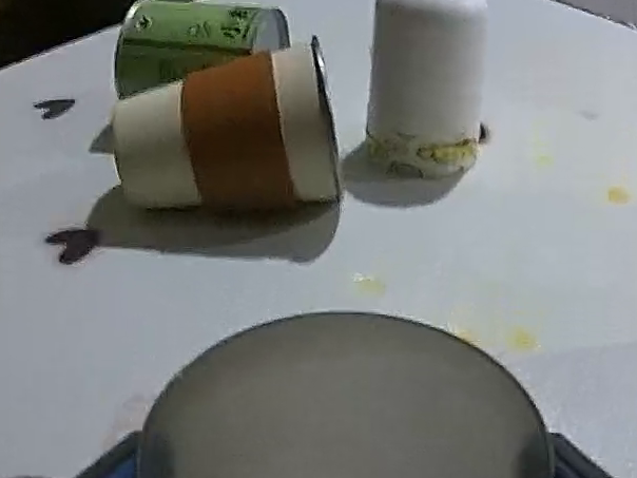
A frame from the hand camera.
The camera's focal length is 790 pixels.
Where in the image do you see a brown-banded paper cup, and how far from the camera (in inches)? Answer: (232, 145), 13.7 inches
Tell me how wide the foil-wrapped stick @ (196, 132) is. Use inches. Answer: There isn't a foil-wrapped stick in this view.
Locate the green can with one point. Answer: (193, 40)
